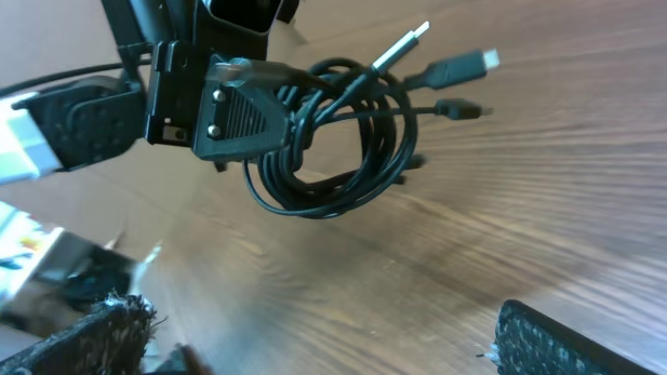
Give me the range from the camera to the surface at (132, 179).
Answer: approximately 87.8 cm
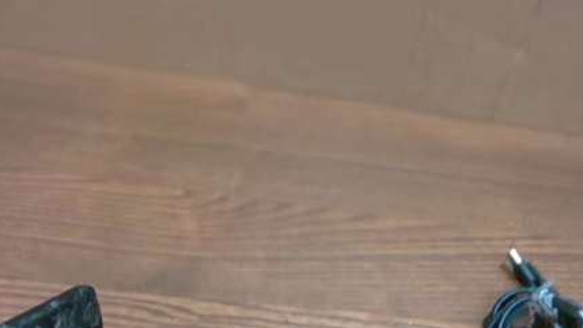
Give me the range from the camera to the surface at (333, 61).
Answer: approximately 61.7 cm
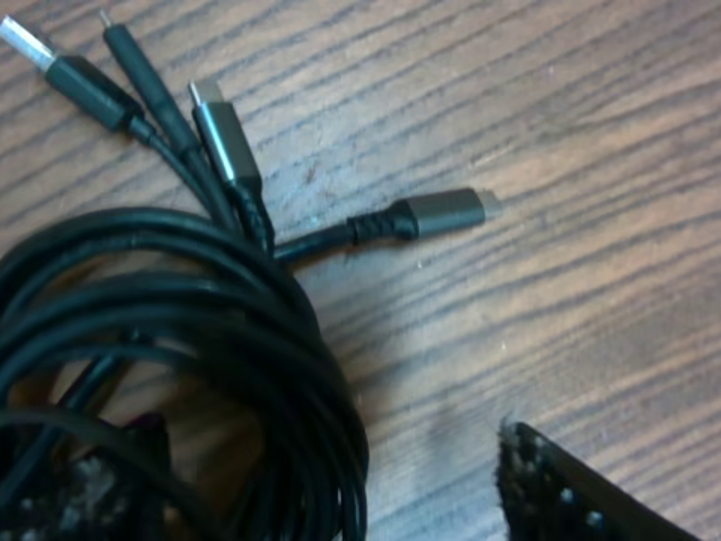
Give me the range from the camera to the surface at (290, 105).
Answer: approximately 13.0 cm
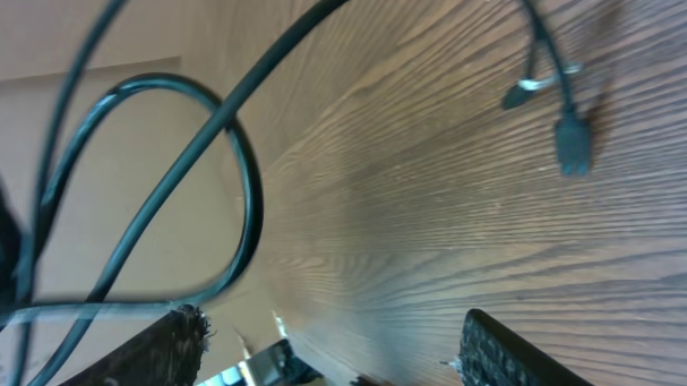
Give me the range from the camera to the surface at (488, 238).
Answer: approximately 26.4 cm
